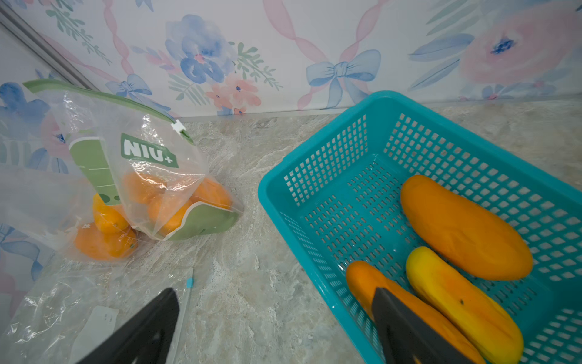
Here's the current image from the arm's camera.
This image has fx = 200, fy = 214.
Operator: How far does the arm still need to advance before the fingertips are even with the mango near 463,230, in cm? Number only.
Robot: 14.7
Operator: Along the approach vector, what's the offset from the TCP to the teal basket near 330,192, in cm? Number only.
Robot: 27.6
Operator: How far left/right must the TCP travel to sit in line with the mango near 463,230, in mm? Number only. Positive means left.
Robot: -237
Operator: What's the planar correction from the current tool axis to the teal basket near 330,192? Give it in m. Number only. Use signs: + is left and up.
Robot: [-0.096, -0.102]
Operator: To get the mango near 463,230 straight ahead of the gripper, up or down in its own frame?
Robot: down
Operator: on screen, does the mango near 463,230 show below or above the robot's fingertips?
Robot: above
